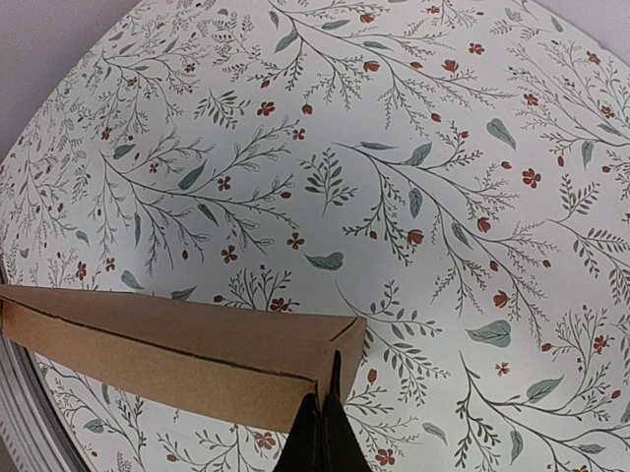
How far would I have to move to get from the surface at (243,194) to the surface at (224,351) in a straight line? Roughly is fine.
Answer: 19 centimeters.
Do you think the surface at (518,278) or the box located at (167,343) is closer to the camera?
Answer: The box located at (167,343).
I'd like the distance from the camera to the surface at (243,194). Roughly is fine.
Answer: 27 centimeters.
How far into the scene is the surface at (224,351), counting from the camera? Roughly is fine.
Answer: 10 centimeters.
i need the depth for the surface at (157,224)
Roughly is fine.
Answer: 28 centimeters.
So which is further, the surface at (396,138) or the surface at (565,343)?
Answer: The surface at (396,138).
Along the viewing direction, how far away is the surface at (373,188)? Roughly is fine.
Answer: 25 centimeters.
